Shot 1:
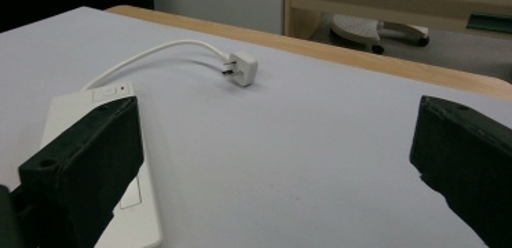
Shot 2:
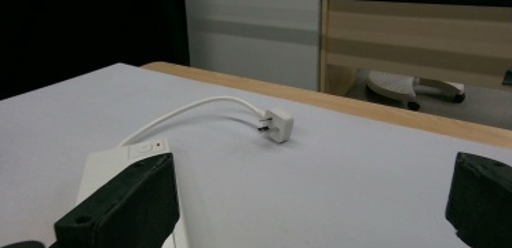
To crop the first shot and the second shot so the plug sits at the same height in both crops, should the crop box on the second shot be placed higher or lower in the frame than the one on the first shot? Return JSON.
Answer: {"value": "lower"}
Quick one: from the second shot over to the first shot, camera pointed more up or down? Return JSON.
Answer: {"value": "down"}
